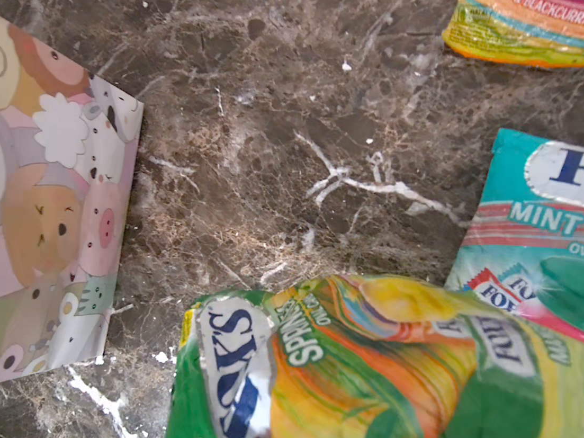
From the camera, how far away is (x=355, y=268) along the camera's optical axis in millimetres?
244

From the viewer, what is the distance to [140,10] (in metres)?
0.343

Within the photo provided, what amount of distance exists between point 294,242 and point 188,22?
0.211 meters

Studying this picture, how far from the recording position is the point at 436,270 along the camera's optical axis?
23.0 cm

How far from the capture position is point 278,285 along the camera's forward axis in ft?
0.841

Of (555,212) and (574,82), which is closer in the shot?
(555,212)

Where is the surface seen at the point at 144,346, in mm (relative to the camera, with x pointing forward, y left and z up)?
(279, 121, -98)

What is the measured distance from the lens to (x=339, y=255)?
0.248 meters

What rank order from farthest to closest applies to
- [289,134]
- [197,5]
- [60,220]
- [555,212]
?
[197,5] → [289,134] → [60,220] → [555,212]

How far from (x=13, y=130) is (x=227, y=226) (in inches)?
5.61

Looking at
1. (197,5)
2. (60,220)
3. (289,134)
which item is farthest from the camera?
(197,5)

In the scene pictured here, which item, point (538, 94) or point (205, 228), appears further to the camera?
point (205, 228)

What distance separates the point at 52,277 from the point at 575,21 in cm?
33.9

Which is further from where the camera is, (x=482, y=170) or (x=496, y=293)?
(x=482, y=170)

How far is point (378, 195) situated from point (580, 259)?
11.3 cm

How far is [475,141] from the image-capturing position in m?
0.239

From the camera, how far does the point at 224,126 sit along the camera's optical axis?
29.4cm

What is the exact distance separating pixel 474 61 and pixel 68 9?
386 millimetres

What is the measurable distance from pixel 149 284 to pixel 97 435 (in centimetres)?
12.6

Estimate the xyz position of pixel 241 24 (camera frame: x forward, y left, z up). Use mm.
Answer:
(307, 43, 149)

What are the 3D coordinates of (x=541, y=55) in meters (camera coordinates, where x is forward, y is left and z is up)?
(0.226, -0.148, 0.090)

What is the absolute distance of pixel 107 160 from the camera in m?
0.266

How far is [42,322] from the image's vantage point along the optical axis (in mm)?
220
